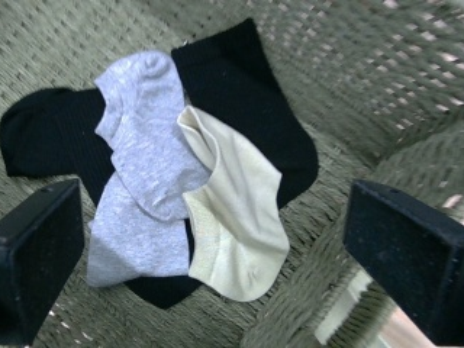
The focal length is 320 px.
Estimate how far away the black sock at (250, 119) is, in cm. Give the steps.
True size ≈ 14.6 cm
Endpoints: (210, 38), (290, 199)
Size in pixels = sqrt((290 - 210)^2 + (199 - 38)^2) = 180 px
Depth = focal length * true size / size in pixels = 320 * 14.6 / 180 = 26.0 cm
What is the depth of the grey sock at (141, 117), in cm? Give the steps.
True size ≈ 13.4 cm
Endpoints: (123, 59), (174, 219)
Size in pixels = sqrt((174 - 123)^2 + (219 - 59)^2) = 168 px
Depth = focal length * true size / size in pixels = 320 * 13.4 / 168 = 25.5 cm
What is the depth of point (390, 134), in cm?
25.0
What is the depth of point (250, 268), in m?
0.241
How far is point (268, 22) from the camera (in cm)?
24.4
